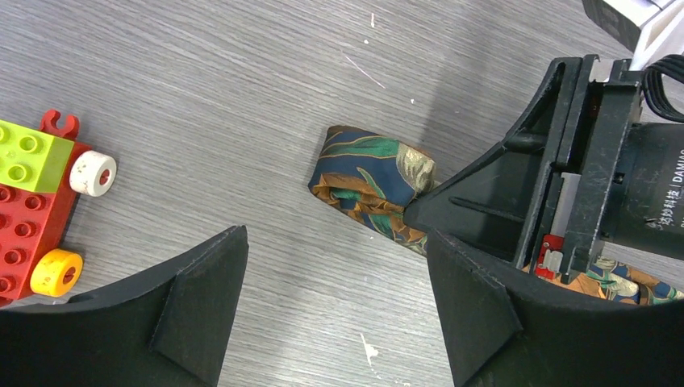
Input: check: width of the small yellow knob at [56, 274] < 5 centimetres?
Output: yes
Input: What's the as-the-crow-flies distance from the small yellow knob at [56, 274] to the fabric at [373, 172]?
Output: 19.5 centimetres
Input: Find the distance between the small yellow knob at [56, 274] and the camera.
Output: 20.1 centimetres
